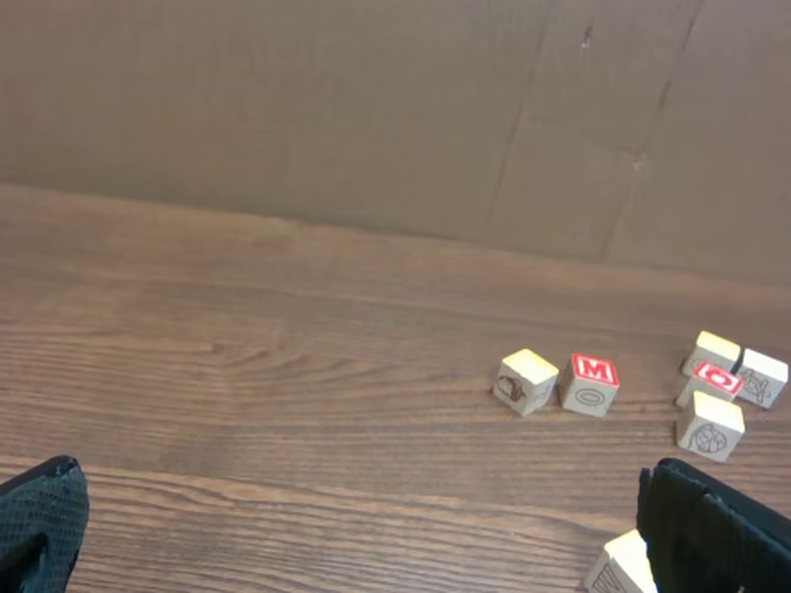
- how far left-right is the pale wooden block seen at x=526, y=379 relative to the hand
In cm, please. Count right as positive.
= 11.5
- Distance from the jaw tips to the pale wooden block seen at x=526, y=379 along the approach axis? In cm, please.
= 23.1
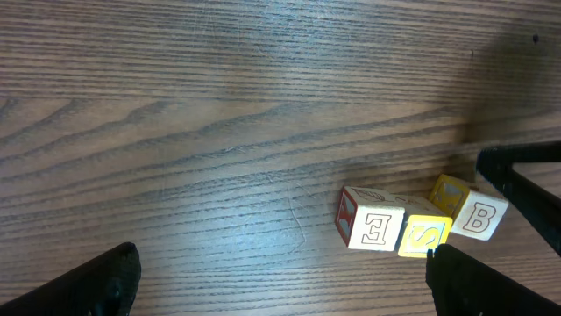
- how far left-right is the pale wooden block seen at x=369, y=220 relative to the hand
In cm, please. Use signs: + is right.
= 5.3
- Distance from the jaw tips to the pale wooden block seen at x=369, y=220 along the approach axis? In cm, please.
= 6.5
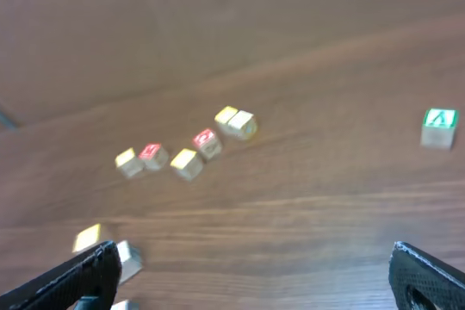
- how far left-right is the pale wooden block seen at x=207, y=142 relative to the hand
In cm, please. Positive means right.
= -7.2
- Distance from the jaw tips to the pale wooden block seen at x=207, y=142 along the approach axis? In cm, please.
= 31.8
